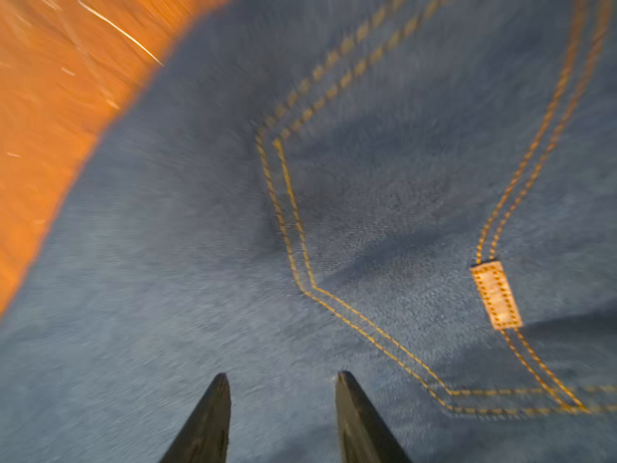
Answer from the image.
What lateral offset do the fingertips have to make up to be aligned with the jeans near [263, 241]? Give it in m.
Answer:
0.008 m to the left
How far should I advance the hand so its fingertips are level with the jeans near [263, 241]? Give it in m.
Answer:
0.050 m
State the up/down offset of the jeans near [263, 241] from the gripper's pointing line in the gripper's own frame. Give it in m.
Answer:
0.028 m up
